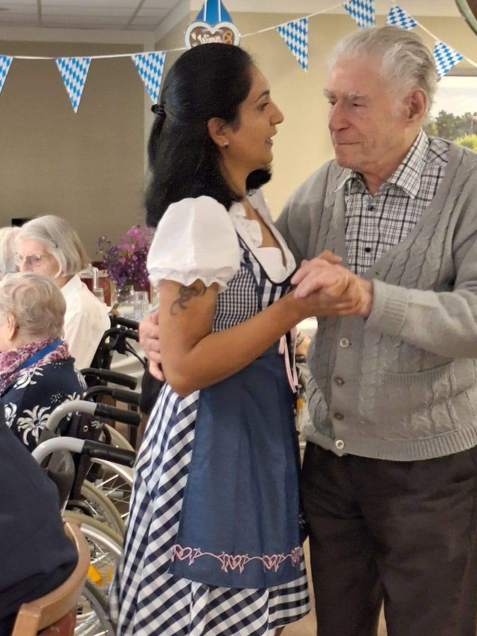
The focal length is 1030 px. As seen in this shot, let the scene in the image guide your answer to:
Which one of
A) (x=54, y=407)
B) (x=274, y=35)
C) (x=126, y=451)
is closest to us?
(x=126, y=451)

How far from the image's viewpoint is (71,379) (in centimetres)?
292

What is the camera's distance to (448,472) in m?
1.79

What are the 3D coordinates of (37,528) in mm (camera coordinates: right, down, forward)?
(-287, 301, 1471)

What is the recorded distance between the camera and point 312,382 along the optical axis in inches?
76.5

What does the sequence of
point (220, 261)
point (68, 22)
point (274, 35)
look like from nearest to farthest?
point (220, 261)
point (274, 35)
point (68, 22)

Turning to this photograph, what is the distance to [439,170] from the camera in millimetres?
1805

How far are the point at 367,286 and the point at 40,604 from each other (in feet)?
2.28

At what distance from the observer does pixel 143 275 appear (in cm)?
629

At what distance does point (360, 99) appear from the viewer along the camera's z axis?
5.82ft

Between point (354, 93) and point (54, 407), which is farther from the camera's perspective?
point (54, 407)

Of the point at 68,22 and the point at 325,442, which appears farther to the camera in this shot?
the point at 68,22

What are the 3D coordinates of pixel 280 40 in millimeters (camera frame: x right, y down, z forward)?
(313, -2050, 7628)

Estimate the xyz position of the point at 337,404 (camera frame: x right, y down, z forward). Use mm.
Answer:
(177, 154, 1826)

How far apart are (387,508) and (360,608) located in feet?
0.86

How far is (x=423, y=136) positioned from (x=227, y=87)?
367mm

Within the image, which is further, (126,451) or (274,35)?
(274,35)

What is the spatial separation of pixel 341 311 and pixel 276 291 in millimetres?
186

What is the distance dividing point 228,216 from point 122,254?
4.59 metres

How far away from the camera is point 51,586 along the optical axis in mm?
1476

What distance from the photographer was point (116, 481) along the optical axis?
448 cm

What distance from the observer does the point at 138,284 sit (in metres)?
6.42

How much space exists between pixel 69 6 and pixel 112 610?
7332 mm
